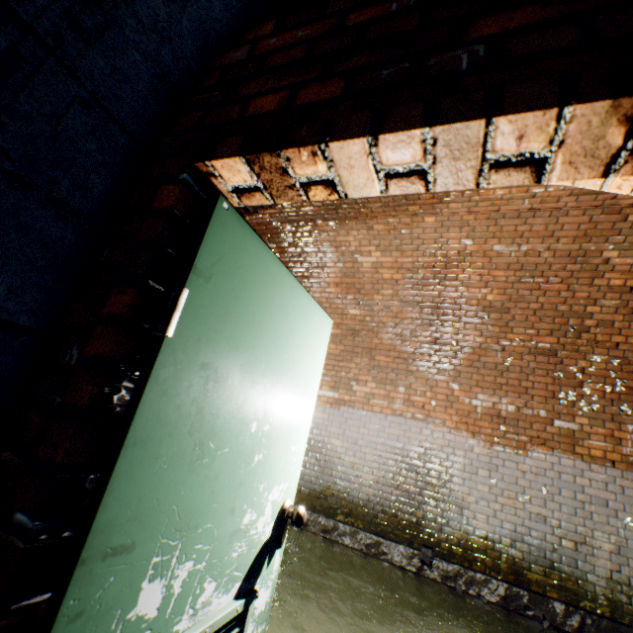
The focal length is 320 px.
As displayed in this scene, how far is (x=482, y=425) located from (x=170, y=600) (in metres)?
4.65

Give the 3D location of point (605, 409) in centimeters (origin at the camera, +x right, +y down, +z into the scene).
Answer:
(373, 121, 409)

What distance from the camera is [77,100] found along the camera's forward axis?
88 centimetres

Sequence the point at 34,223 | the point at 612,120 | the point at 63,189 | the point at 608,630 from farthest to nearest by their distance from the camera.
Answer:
the point at 608,630 → the point at 63,189 → the point at 34,223 → the point at 612,120

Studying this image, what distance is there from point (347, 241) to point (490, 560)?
4.67m

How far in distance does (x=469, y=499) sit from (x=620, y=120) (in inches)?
195

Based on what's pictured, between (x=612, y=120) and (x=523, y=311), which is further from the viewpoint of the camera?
(x=523, y=311)

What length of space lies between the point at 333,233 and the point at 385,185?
422cm

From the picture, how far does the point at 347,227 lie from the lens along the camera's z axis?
473 cm

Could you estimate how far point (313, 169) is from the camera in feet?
2.62

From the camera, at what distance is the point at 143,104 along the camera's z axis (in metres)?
1.03

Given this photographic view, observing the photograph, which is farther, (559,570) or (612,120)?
(559,570)

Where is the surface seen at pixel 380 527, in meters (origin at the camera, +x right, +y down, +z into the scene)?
(0.92, 3.03, 4.55)

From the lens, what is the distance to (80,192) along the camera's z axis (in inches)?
35.9

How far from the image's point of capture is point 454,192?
141 inches

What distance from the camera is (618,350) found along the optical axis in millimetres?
4082

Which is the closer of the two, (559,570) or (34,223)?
(34,223)

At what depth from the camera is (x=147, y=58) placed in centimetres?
100

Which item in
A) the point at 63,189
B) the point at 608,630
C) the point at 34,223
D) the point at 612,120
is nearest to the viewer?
the point at 612,120

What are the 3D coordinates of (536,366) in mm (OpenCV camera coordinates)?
(3094, 702, 4449)

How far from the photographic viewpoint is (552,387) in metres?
4.35

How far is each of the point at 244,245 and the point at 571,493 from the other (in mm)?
5106

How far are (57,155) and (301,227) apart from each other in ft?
14.1
